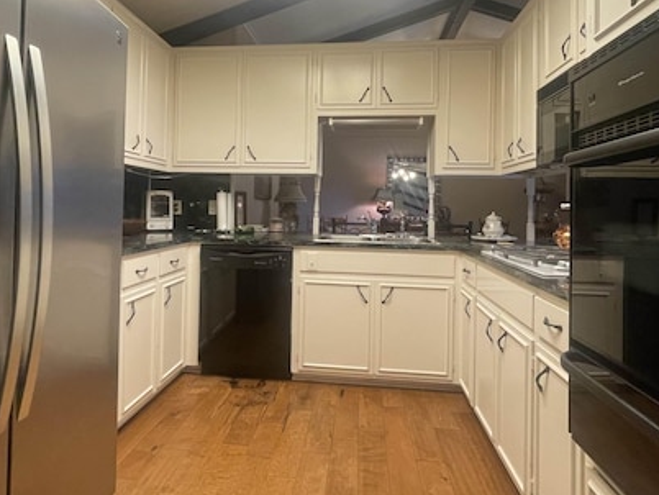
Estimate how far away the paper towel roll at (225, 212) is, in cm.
331.8
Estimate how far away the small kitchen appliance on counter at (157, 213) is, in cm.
309.4
